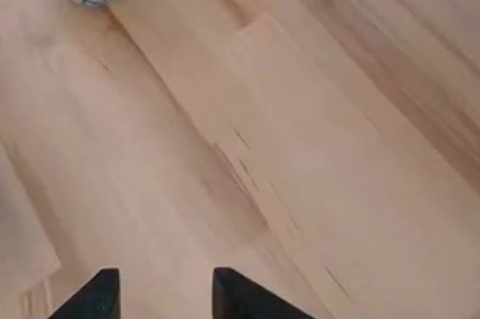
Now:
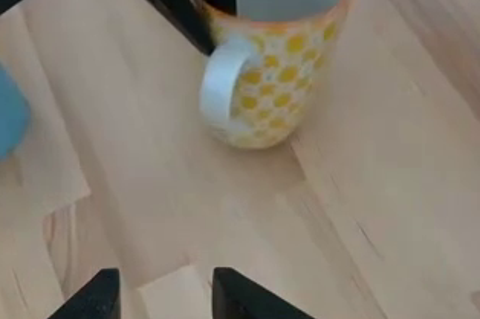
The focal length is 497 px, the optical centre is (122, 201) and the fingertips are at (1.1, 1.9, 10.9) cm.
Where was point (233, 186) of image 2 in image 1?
[198, 244]
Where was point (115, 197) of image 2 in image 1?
[86, 267]
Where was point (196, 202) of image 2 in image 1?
[164, 263]
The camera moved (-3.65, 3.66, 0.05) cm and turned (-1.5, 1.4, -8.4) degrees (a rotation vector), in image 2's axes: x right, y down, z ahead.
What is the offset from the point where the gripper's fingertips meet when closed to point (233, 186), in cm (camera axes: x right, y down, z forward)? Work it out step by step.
In image 1: (198, 244)
Lens distortion: small
Without the rotation = (198, 244) rotated by (1.5, -1.4, 8.4) degrees = (179, 241)
Shift in y = 241 - 186 = 55 px
Pixels from centre = 241 - 201 = 40 px
Depth = (focal length · move down - pixels from centre · move ahead) / shift = (497 · 3.66 - 40 · 0.05) / 55 = (1819.02 - 2) / 55 = 1817.02 / 55 = 33.0 cm
Right of the camera = (x - centre x) · depth / focal length = (233 - 122) · 33.0 / 497 = 7.4 cm
Down from the camera = (y - centre y) · depth / focal length = (186 - 201) · 33.0 / 497 = -1.0 cm
From the fingertips = (right, down, depth) - fingertips = (7.4, -1.0, 33.0) - (1.1, 1.9, 10.9) = (6.3, -2.9, 22.1) cm
Between the fingers? no
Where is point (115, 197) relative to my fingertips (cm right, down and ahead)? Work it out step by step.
In image 1: (86, 267)
Lens distortion: small
Without the rotation = (86, 267) rotated by (1.5, -1.4, 8.4) degrees = (66, 247)
Shift in y = 247 - 197 = 50 px
Pixels from centre = 247 - 201 = 46 px
Depth = (focal length · move down - pixels from centre · move ahead) / shift = (497 · 3.66 - 46 · 0.05) / 50 = (1819.02 - 2.3) / 50 = 1816.72 / 50 = 36.3 cm
Right of the camera = (x - centre x) · depth / focal length = (115 - 122) · 36.3 / 497 = -0.5 cm
Down from the camera = (y - centre y) · depth / focal length = (197 - 201) · 36.3 / 497 = -0.3 cm
From the fingertips = (right, down, depth) - fingertips = (-0.5, -0.3, 36.3) - (1.1, 1.9, 10.9) = (-1.6, -2.2, 25.4) cm
Between the fingers? no
